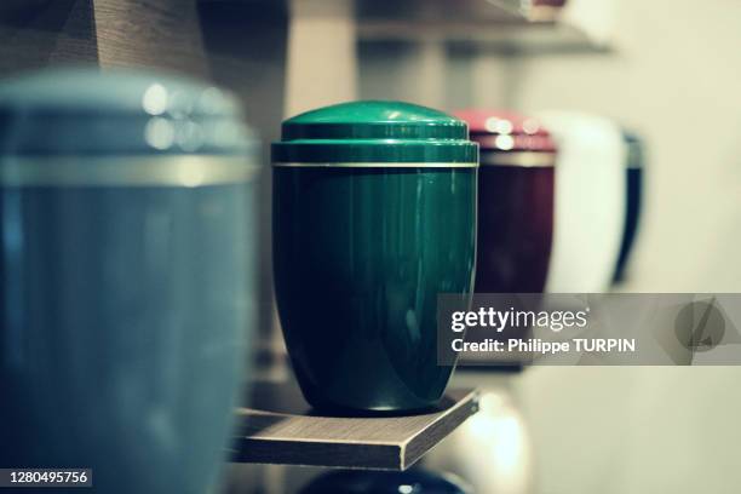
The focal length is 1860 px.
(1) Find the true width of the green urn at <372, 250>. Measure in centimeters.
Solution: Probably around 18.3 centimeters.
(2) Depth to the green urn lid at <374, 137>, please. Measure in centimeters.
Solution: It's roughly 167.5 centimeters from the lens.
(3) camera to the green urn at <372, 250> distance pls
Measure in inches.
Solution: That's 65.9 inches.
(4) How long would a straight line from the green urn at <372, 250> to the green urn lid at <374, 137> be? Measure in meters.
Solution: approx 0.101 meters
